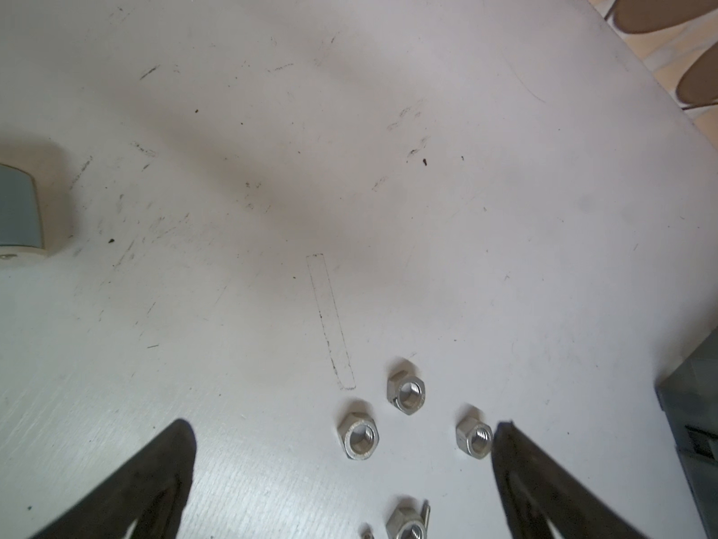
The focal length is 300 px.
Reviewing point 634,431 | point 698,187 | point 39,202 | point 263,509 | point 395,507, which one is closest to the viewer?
point 39,202

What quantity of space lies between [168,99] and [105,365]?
0.491 ft

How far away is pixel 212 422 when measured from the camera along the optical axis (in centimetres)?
17.5

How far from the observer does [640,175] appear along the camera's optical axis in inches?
13.94

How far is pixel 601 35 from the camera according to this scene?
34.9 centimetres

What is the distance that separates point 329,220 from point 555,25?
323 millimetres

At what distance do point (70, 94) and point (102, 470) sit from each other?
0.638 ft

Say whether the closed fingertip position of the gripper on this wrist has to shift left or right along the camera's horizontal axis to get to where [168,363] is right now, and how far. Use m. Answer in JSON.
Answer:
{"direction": "left", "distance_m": 0.105}

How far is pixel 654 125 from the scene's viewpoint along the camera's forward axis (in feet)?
1.224

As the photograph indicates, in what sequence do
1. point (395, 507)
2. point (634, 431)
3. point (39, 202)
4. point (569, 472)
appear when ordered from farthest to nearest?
point (634, 431) → point (569, 472) → point (395, 507) → point (39, 202)

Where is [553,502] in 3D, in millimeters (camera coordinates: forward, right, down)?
(69, 43, 49)

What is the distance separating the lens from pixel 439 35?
263mm

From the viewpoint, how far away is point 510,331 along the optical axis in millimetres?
265

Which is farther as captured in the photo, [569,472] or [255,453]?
[569,472]

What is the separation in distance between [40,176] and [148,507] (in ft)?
0.578

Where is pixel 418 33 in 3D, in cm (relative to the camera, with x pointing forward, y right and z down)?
(25.4, 5.0, -18.4)

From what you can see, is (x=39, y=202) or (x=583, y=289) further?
(x=583, y=289)

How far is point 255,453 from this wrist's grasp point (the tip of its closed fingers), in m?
0.120

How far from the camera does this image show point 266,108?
201 millimetres

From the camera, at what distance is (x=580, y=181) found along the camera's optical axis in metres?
0.315

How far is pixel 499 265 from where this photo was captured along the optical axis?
267 millimetres

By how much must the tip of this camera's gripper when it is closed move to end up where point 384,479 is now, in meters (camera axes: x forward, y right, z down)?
(0.118, 0.023, 0.087)

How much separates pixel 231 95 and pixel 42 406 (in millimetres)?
195

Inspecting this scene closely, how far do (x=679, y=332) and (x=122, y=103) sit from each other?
0.556 meters

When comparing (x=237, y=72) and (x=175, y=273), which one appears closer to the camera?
(x=175, y=273)

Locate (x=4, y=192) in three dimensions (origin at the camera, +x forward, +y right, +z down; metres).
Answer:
(0.124, -0.156, -0.032)

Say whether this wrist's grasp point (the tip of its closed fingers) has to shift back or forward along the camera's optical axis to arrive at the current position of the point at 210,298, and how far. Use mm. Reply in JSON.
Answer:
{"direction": "forward", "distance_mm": 86}
